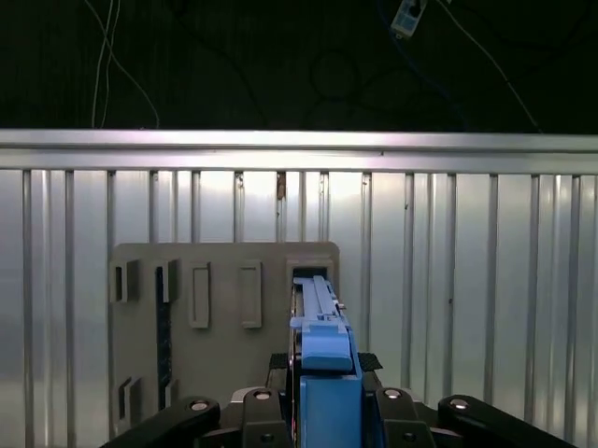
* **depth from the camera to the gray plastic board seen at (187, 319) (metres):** 0.337
